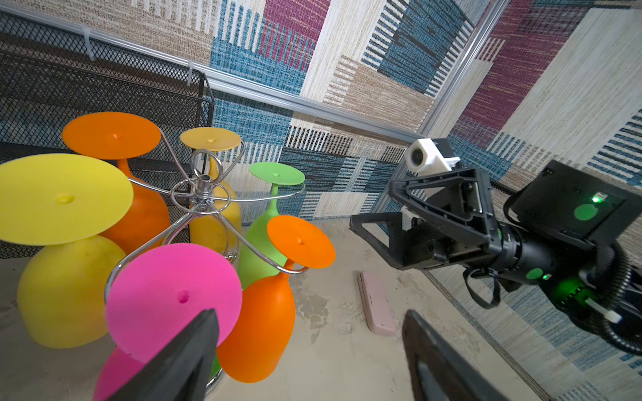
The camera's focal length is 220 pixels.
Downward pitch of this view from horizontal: 29°
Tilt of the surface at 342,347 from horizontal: 0°
